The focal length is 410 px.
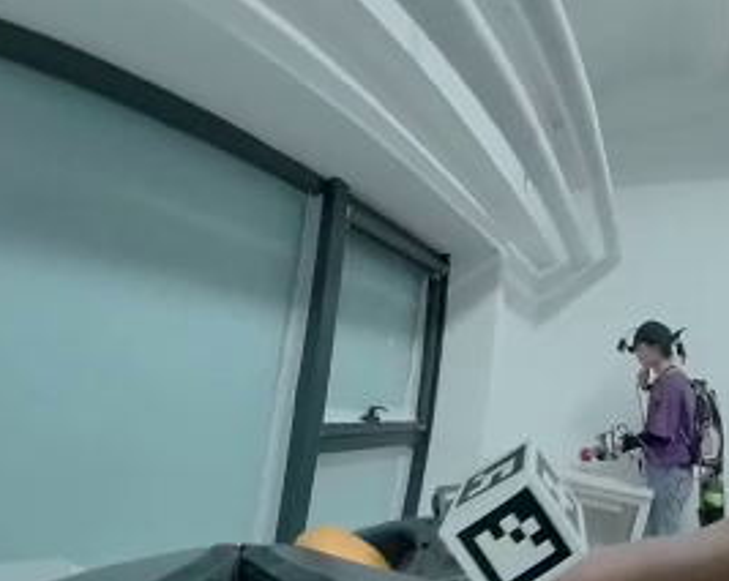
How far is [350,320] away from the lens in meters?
1.674

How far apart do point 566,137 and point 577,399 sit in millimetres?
1902

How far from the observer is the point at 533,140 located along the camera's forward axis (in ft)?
5.014

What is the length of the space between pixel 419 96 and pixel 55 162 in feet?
3.666

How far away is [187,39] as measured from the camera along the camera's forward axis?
77.9 cm

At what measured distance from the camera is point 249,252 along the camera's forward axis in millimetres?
1248

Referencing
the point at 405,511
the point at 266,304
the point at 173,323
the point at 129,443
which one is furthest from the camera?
the point at 405,511

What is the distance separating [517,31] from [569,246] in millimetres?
1291

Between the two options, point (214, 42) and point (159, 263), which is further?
point (159, 263)

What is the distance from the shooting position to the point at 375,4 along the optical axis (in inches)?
40.77

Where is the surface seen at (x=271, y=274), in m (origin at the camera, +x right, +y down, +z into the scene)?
(-0.296, -0.057, 1.321)

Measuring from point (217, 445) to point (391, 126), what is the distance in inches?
44.61

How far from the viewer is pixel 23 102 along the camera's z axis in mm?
693

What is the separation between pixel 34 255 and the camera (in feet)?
2.328

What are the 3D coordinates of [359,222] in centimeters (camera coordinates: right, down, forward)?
(-1.7, -26.0, 160.1)

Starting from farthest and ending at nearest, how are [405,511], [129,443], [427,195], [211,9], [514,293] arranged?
[514,293] → [405,511] → [427,195] → [129,443] → [211,9]

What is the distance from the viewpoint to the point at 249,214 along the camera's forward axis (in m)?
1.254

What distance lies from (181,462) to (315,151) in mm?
1035

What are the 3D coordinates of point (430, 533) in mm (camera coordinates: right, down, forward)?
(57, 177, 283)

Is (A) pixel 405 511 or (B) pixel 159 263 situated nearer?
(B) pixel 159 263

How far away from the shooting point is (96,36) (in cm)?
72.7

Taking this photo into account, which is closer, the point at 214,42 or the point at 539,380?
the point at 214,42

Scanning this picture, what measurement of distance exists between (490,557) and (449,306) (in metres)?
2.022
